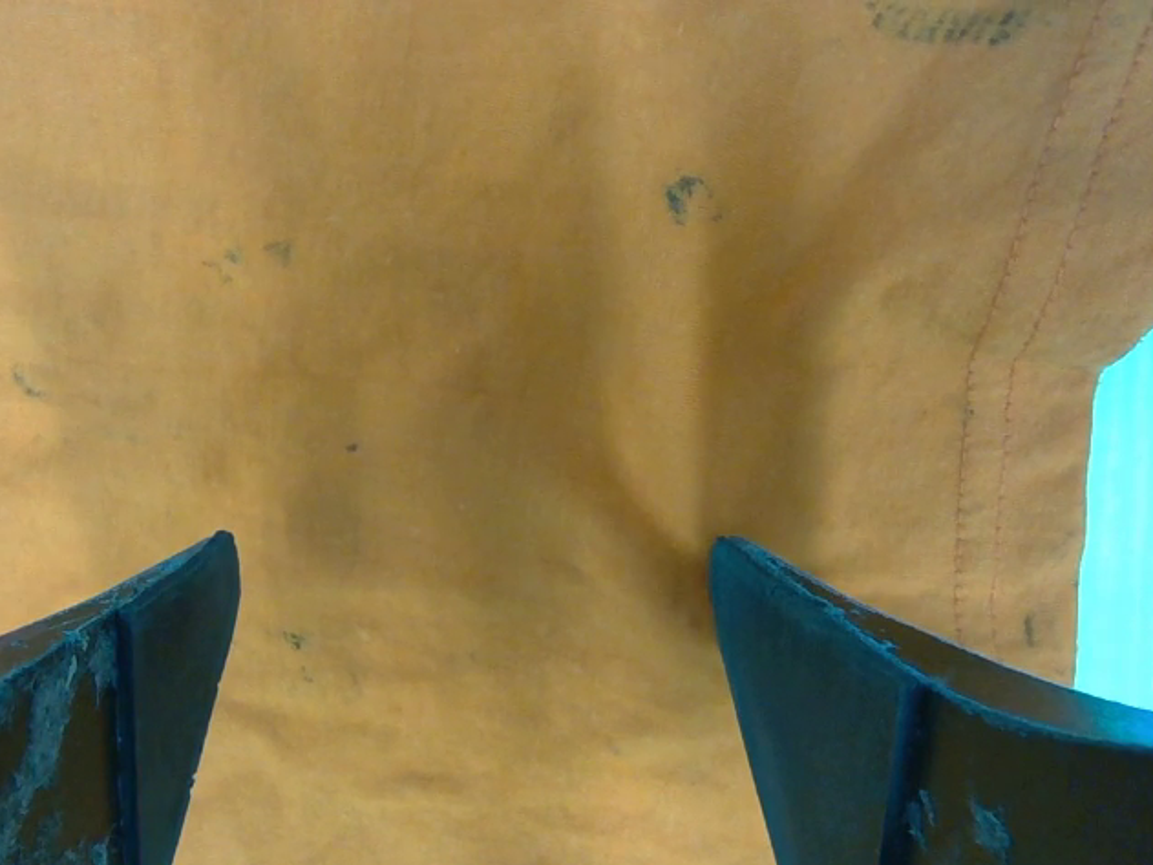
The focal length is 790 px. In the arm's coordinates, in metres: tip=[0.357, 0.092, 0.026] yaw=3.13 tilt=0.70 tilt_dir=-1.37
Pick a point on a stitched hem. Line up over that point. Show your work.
Stitched hem: pixel (998, 364)
Going straight down, the gripper lands at: (480, 540)
Error right in the picture ≈ 0.091 m
Error up in the picture ≈ 0.037 m
Picture right, in the arm's axes = (cos(yaw), sin(yaw)) = (cos(3.13), sin(3.13)) = (-1.000, 0.012)
Picture up, in the arm's axes = (-sin(yaw), cos(yaw)) = (-0.012, -1.000)
Move = error right × picture right + error up × picture up = 0.091 × (-1.000, 0.012) + 0.037 × (-0.012, -1.000) = (-0.091, -0.036) m
Goal = tip + move = (0.357, 0.092) + (-0.091, -0.036) = (0.266, 0.056) m
Distance to move = √((-0.091)² + (-0.036)²) = 0.098 m
Already lined up (within 0.02 m)? 0.098 ≥ 0.02, so no
